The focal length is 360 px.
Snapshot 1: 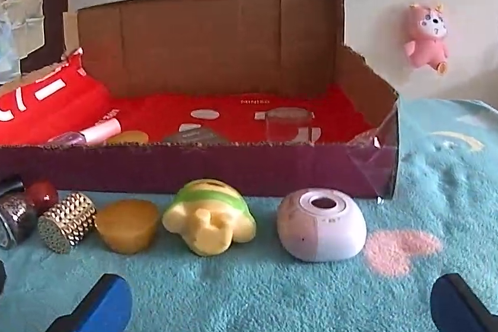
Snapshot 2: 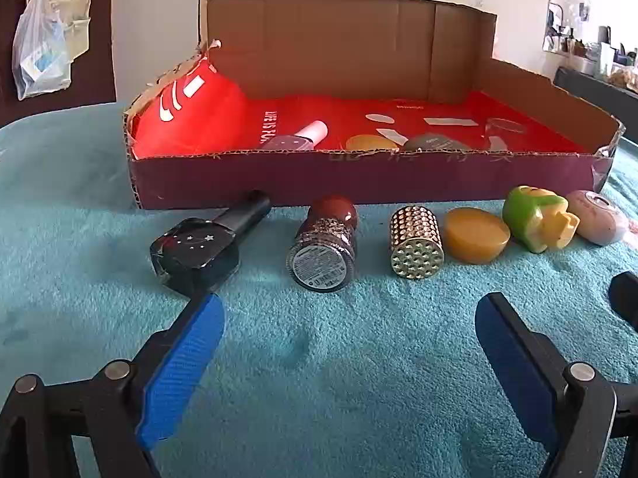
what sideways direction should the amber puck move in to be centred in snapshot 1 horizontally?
right
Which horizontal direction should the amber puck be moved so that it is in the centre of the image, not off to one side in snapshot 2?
left
